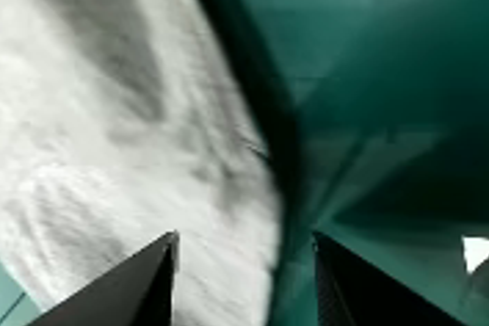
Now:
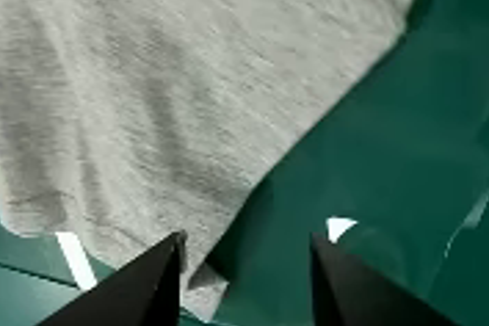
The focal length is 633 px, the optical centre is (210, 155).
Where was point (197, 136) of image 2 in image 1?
hidden
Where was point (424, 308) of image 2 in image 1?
on the gripper
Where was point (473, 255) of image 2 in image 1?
out of view
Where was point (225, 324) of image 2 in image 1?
out of view
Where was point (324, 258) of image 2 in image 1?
on the gripper
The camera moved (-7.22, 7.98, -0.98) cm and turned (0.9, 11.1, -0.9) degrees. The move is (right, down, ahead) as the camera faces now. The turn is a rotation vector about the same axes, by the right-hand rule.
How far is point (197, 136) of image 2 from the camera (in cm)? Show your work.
Same point in image 1: hidden, so can't triangulate
Estimated depth ≈ 28.0 cm
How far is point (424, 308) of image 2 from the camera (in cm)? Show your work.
Same point in image 1: it moves with the camera, so can't triangulate
Estimated depth ≈ 11.8 cm
